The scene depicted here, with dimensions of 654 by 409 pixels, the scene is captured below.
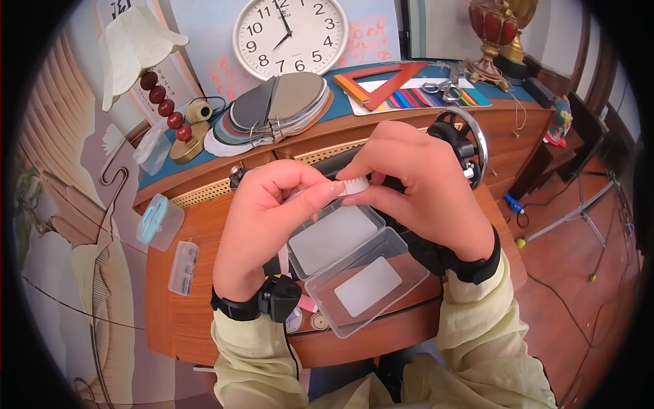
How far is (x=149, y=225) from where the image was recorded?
38.6cm

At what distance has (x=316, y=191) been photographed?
16.4 cm

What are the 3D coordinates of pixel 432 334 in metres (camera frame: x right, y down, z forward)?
(0.168, 0.219, 0.272)

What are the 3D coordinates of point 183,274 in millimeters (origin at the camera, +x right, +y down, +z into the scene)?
(-349, 164, 376)

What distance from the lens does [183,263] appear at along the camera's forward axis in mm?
390

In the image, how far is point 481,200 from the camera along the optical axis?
37.2 centimetres

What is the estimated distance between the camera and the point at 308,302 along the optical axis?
33.7cm

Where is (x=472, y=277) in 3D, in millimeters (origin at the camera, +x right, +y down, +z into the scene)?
(127, 67, 151)

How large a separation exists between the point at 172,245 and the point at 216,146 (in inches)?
11.81

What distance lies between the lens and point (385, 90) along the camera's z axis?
433 mm

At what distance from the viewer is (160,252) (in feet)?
1.434

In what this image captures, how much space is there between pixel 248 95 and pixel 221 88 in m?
0.170

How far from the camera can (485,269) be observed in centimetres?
14.8

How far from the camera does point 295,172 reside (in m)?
0.165
